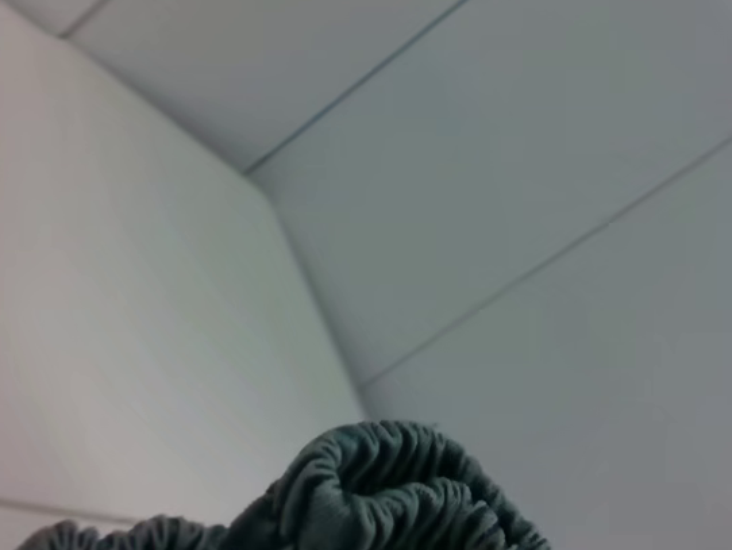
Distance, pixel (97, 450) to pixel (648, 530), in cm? They're about 56.7 centimeters apart.
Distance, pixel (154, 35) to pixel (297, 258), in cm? They're about 33.6 centimeters apart.
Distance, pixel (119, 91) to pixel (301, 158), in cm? They're about 28.4 centimeters apart.
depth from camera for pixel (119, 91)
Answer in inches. It's roughly 36.4 inches from the lens.
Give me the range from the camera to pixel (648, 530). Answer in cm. 82.8 centimeters from the camera.
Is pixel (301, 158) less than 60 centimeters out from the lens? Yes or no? no
